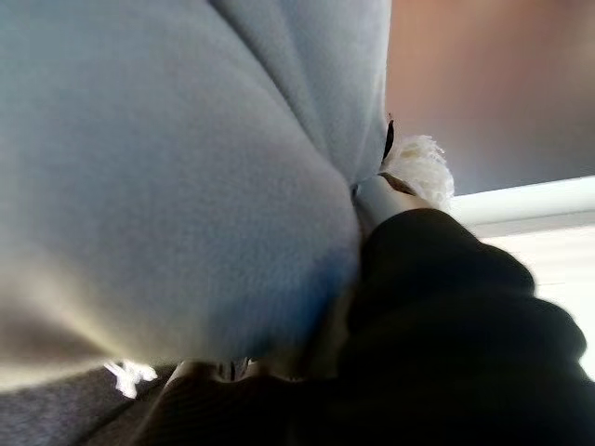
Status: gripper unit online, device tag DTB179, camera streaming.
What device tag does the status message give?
The device tag is DTB179.
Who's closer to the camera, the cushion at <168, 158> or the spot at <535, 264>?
The cushion at <168, 158>.
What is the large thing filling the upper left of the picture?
It is a soft, pale grey fabric item that looks like a cushion.
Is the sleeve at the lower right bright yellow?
No, the sleeve-like shape at the lower right is black.
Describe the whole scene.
This is a blurry close-up dominated by soft grey fabric, with white tassels at two of its edges. A black, folded sleeve-like shape comes in from the lower right. Behind it there is a brownish surface and a bright white area.
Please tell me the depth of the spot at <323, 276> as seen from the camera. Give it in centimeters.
6.7 centimeters.
